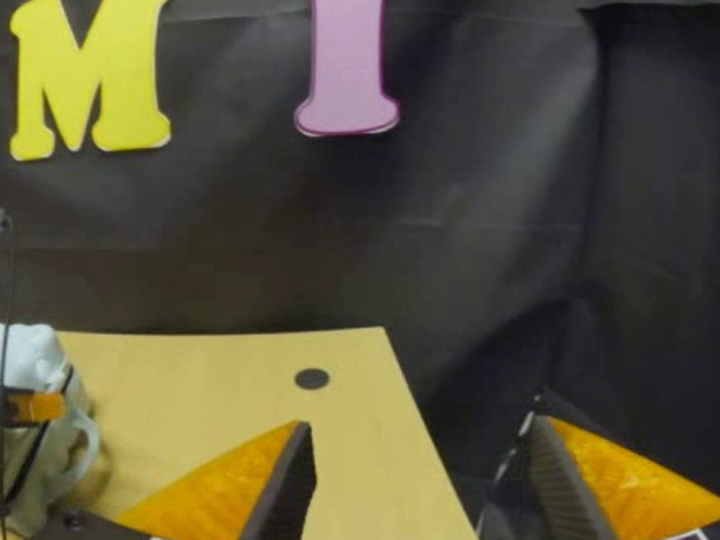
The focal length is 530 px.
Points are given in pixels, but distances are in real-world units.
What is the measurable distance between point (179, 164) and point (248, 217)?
151 mm

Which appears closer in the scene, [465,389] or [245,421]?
[245,421]

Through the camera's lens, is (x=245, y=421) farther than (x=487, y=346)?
No

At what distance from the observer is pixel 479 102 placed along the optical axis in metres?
0.827

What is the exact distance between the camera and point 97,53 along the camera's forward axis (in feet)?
2.321

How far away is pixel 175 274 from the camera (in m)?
0.867

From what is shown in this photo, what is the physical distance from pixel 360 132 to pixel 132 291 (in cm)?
49.7

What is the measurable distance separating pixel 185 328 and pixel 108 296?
15.6 cm

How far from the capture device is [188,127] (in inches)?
30.75

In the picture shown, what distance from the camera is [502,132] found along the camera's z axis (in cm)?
85.3

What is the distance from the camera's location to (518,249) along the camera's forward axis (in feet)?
3.081

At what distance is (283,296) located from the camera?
90.3 centimetres

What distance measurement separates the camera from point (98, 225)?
2.698 feet

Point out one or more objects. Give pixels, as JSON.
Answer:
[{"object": "table", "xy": [378, 532]}, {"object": "suitcase", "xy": [34, 404]}]

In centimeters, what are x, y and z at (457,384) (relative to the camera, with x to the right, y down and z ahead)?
(19.4, 26.3, 103.4)

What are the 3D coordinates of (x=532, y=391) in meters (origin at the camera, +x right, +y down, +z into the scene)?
(0.366, 0.297, 1.065)

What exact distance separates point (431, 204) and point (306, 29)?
389 millimetres
